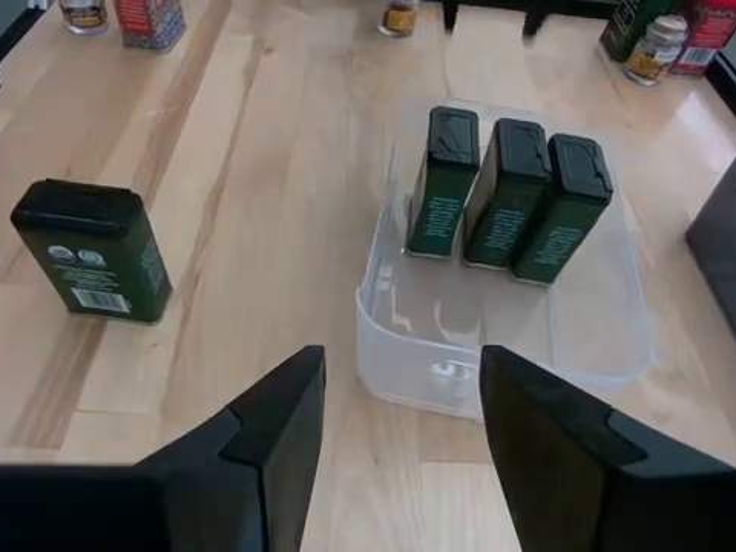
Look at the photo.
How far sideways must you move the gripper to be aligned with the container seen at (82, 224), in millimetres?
Left 142 millimetres
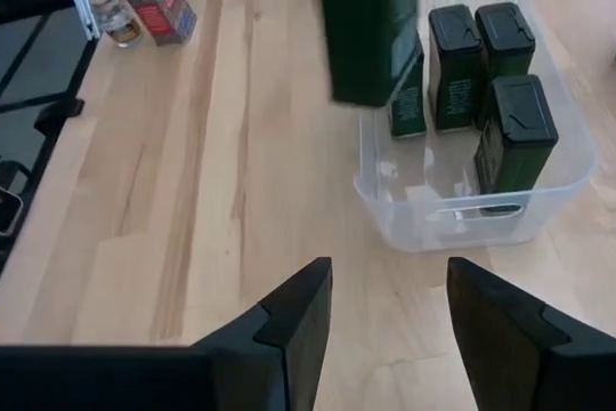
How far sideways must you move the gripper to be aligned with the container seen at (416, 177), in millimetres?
Right 42 millimetres
